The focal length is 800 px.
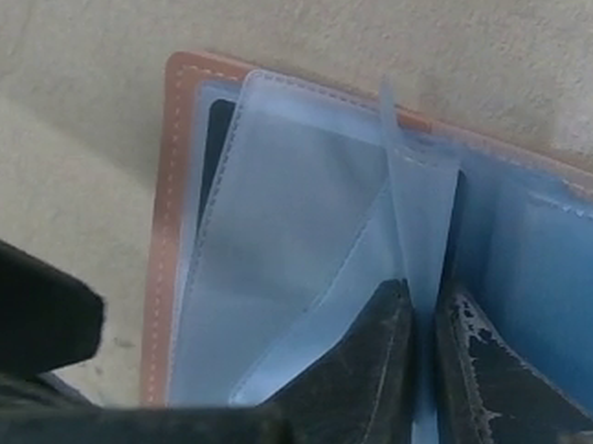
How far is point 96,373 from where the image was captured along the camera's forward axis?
0.221 m

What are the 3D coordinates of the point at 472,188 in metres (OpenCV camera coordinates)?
(0.031, -0.006, 0.138)

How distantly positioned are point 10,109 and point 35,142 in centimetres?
1.1

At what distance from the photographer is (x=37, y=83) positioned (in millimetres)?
202

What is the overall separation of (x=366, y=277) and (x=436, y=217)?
0.022 metres

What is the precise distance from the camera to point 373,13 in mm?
145

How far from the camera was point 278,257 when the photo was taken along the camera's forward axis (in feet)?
0.546

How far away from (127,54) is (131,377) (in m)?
0.082

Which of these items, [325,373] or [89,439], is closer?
[89,439]

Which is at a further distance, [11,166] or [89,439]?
[11,166]

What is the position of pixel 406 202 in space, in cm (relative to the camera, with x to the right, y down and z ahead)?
(2.0, -0.4, 14.3)

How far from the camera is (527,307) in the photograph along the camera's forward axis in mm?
135

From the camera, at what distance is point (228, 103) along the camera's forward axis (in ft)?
0.551

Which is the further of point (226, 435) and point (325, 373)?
point (325, 373)

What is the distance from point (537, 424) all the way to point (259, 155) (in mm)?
95

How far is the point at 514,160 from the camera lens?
13.7 centimetres

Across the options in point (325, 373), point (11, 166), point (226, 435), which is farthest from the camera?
point (11, 166)

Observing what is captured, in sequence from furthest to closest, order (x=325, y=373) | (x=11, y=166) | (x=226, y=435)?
(x=11, y=166)
(x=325, y=373)
(x=226, y=435)

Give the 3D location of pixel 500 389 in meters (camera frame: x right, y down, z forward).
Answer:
(0.023, 0.019, 0.088)

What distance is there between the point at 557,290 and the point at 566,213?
0.044ft

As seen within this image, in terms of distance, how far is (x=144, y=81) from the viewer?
18.2 centimetres

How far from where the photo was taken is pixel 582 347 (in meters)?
0.131
